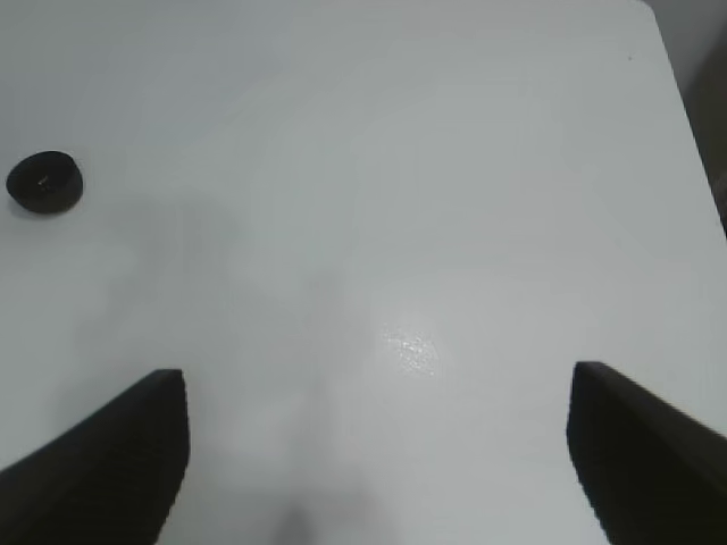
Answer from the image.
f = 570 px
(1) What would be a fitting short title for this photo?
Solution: Small black object on white table
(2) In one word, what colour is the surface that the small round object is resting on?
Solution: White
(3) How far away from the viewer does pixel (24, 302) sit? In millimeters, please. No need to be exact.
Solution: 377 mm
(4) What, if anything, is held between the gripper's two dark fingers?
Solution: Nothing
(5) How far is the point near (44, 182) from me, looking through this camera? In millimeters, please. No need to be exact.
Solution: 408 mm
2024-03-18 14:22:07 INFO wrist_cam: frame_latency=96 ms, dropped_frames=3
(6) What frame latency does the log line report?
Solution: The log line reports a frame latency of 96 ms.
